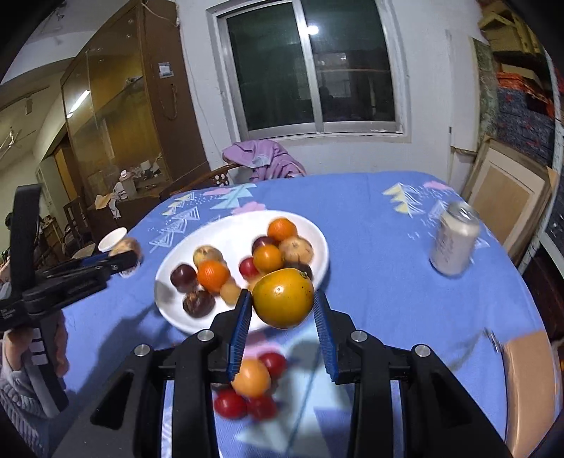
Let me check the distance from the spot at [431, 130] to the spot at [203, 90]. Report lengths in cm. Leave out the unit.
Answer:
149.2
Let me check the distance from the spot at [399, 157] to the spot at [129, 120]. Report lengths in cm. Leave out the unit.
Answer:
180.8
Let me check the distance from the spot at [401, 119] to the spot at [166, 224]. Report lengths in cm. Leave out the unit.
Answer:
141.1
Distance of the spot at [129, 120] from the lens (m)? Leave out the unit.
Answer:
1.034
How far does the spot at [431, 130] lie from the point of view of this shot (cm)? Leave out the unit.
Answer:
98.4
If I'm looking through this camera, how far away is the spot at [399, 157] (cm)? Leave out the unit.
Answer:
115.4
